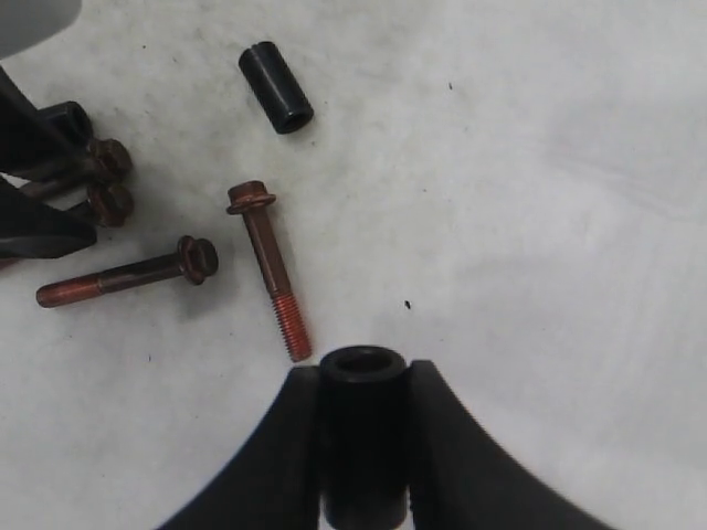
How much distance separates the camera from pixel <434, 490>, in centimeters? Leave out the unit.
7.7
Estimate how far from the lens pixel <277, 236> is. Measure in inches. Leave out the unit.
8.5
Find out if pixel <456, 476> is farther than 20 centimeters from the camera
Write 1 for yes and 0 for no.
0
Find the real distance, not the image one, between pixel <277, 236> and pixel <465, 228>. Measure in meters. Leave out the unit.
0.074
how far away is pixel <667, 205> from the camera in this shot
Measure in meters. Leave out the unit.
0.204
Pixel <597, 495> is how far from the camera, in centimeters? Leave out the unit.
20.2
